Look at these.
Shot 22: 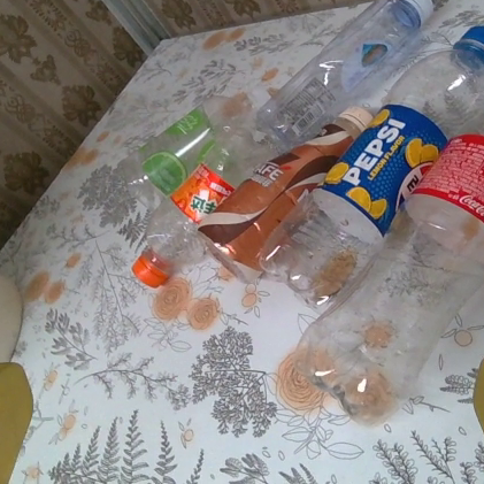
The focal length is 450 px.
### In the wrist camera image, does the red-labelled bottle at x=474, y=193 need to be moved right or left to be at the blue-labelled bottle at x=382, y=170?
left

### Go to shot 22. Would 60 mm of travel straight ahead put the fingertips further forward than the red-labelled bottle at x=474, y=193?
no

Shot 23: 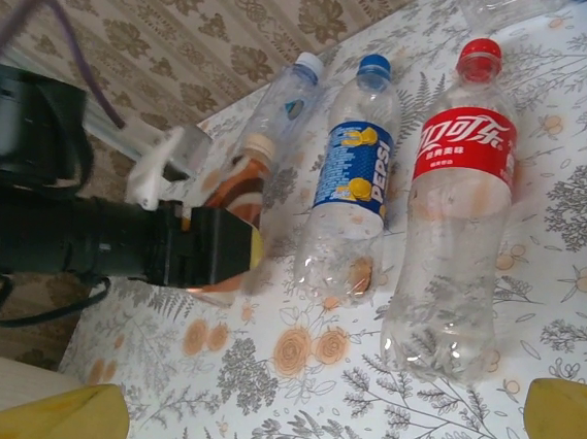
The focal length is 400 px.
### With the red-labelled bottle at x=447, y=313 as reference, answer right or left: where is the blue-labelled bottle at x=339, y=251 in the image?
left

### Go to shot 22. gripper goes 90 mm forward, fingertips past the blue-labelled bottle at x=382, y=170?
no

